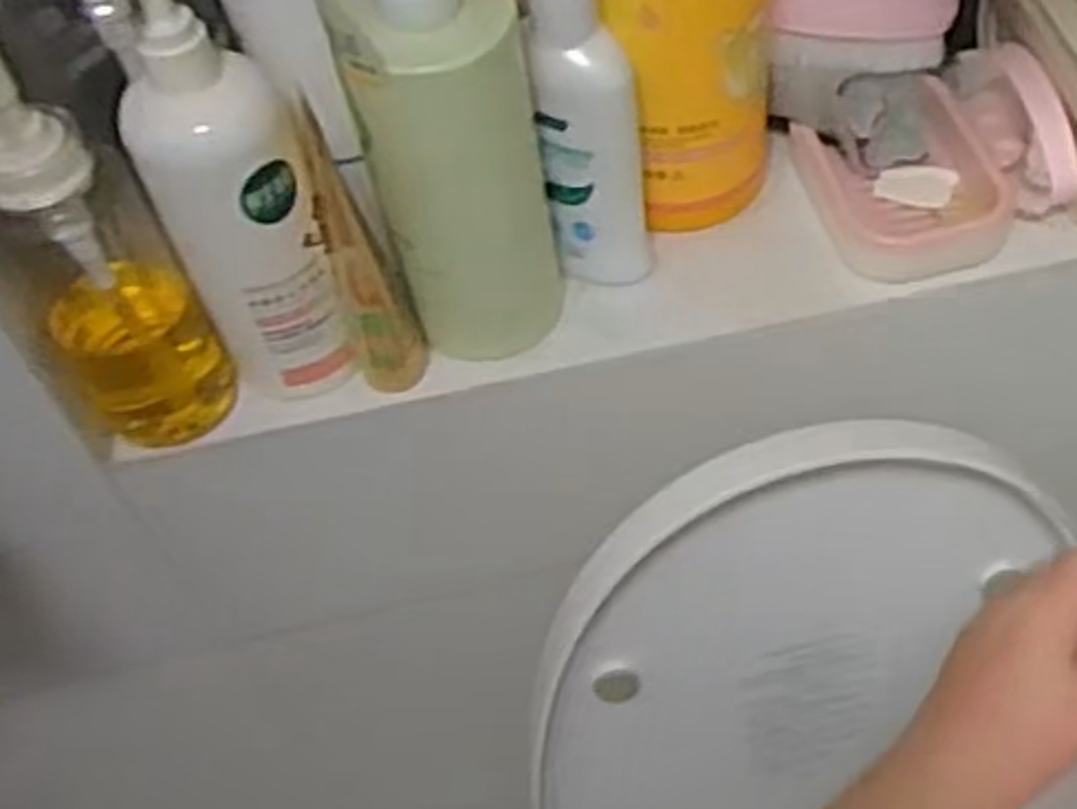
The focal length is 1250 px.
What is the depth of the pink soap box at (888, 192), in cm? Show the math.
Endpoints: (856, 80), (973, 268)
Actual size ≈ 12.3 cm
Size in the image = √((973 − 856)² + (268 − 80)²) = 221 px
Distance = focal length × actual size ÷ size in the image = 1250 × 12.3 ÷ 221 = 69.6 cm
